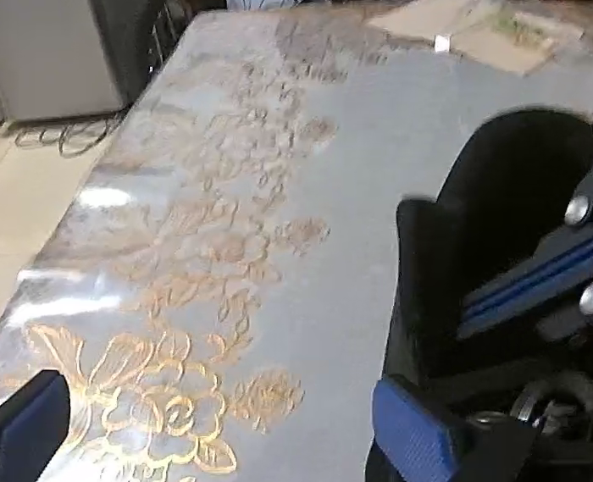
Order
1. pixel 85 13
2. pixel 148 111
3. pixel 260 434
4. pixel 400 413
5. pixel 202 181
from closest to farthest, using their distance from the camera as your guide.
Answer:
1. pixel 400 413
2. pixel 260 434
3. pixel 202 181
4. pixel 148 111
5. pixel 85 13

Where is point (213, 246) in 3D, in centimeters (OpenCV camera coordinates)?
(-4.7, 0.3, 36.2)

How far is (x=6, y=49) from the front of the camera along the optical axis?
186.6cm

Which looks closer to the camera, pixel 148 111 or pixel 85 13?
pixel 148 111

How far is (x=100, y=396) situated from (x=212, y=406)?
0.184ft

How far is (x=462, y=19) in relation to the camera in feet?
1.858

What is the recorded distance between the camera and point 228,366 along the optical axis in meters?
0.294

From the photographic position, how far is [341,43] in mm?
557

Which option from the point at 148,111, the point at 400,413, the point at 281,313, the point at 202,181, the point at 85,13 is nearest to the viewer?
the point at 400,413

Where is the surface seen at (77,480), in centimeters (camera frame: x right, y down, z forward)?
(-9.3, 10.6, 25.0)

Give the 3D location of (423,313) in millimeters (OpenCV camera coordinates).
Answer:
(34, 19, 167)

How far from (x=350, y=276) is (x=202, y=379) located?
9.5 centimetres

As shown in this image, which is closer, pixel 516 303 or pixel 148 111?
pixel 516 303

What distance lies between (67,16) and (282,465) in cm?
186.9

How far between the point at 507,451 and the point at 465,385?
2.64 inches

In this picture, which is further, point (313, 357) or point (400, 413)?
point (313, 357)

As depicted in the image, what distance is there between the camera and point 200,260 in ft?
1.162

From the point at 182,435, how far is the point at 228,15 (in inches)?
20.06

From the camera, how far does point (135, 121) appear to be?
0.491 m

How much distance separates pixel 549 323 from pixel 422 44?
43.7 cm

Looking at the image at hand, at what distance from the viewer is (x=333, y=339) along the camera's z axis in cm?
30.0

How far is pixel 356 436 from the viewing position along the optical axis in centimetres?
25.6

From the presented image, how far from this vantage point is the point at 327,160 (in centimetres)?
41.5
